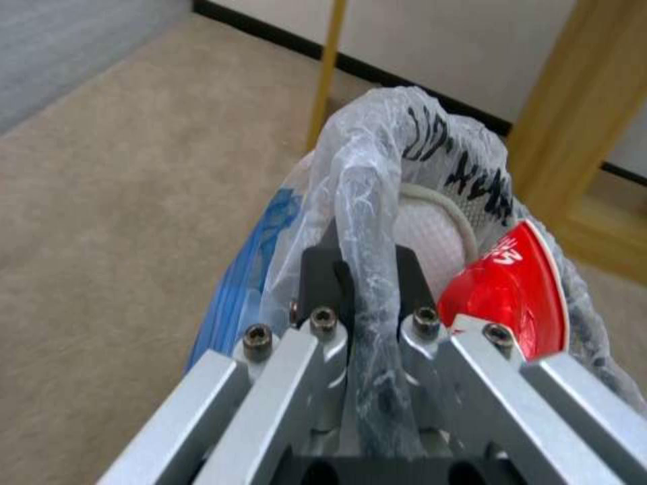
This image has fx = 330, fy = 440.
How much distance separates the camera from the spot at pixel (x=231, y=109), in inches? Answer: About 34.1in
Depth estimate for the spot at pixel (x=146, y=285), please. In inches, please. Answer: About 19.0in
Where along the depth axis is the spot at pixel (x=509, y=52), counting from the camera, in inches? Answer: About 47.9in
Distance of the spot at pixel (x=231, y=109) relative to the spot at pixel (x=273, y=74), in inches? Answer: About 11.0in
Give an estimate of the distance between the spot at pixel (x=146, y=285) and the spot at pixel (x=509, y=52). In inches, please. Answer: About 53.3in
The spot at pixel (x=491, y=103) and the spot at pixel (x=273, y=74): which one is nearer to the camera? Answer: The spot at pixel (x=273, y=74)
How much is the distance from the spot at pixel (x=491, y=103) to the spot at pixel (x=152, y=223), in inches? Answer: About 50.6in
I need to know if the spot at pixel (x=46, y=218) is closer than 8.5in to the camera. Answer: Nope
